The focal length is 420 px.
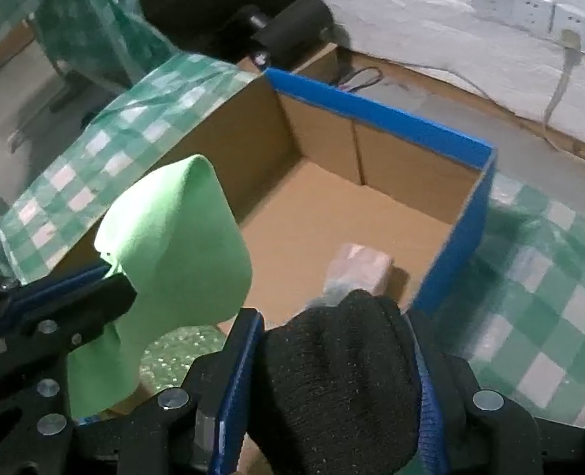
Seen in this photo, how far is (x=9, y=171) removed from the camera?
4.174 feet

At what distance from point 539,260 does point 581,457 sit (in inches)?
11.05

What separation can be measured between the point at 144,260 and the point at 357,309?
0.10m

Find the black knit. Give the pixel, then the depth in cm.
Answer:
[338, 388], 10.1 cm

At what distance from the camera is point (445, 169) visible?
0.974ft

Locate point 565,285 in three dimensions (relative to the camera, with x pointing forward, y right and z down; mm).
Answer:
(284, 220, 42)

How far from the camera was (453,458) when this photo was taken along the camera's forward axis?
6.5cm

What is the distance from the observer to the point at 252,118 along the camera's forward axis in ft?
1.25

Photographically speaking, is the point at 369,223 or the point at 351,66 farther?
the point at 351,66

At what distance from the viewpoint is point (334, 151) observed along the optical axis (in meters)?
0.39

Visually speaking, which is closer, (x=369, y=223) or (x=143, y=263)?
(x=143, y=263)

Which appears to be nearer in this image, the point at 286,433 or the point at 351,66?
the point at 286,433

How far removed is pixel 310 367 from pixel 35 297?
0.11 meters

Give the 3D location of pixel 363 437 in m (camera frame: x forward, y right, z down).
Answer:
(0.096, 0.017, 0.051)

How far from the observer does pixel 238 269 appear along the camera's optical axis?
217 millimetres

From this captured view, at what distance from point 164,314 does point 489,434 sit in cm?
15.7

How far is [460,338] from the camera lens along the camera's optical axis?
288 mm

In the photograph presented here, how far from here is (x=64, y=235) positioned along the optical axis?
1.549ft
